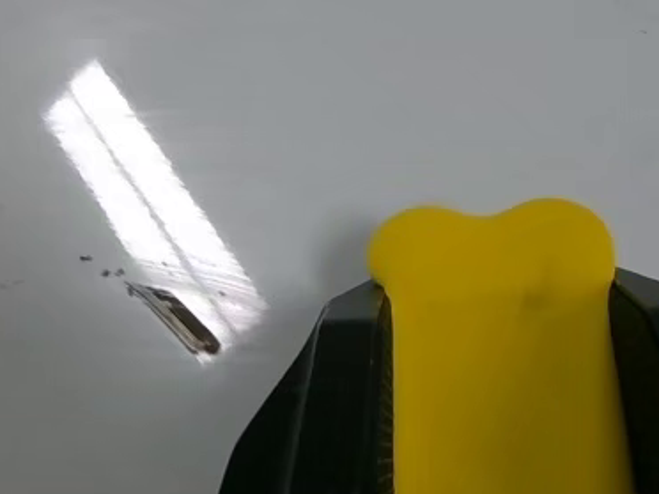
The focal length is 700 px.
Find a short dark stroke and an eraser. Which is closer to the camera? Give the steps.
Short dark stroke: pixel (174, 316), depth ≈ 10.8 cm
Eraser: pixel (489, 399), depth ≈ 8.3 cm
Depths: 8.3 < 10.8
Closer to the camera: eraser
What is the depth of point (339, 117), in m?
0.126
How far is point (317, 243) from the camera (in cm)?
11.7
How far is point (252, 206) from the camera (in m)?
0.117
